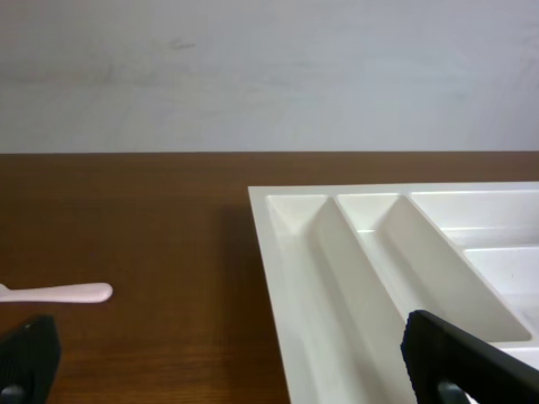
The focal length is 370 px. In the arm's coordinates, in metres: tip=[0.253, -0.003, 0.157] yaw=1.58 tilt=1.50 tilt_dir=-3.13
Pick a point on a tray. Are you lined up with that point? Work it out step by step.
Tray: pixel (471, 251)
Spot straight below the gripper: below the picture
Gap right in the picture ≈ 0.221 m
Gap up in the picture ≈ 0.200 m
Picture right, in the arm's axes = (cos(yaw), sin(yaw)) = (cos(1.58), sin(1.58)) = (-0.009, 1.000)
Picture up, in the arm's axes = (-sin(yaw), cos(yaw)) = (-1.000, -0.009)
Move = gap right × picture right + gap up × picture up = 0.221 × (-0.009, 1.000) + 0.200 × (-1.000, -0.009) = (-0.202, 0.219) m
New position = tip + move = (0.253, -0.003) + (-0.202, 0.219) = (0.051, 0.216) m
Distance to move = √((-0.202)² + 0.219²) = 0.298 m
Lined up (within 0.02 m)? 0.298 ≥ 0.02, so no
